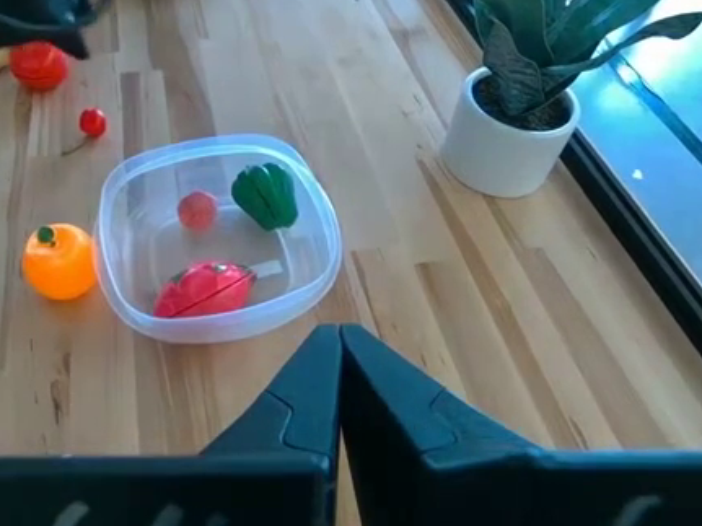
Which way, left or right, should the orange at (61, 248) be pushed, as seen from the camera, to bring it to the middle of the picture? -> Right
If the image is turned a quarter turn clockwise, does the orange at (61, 248) end up lower or higher than the green pepper at (263, 186)? -> Higher
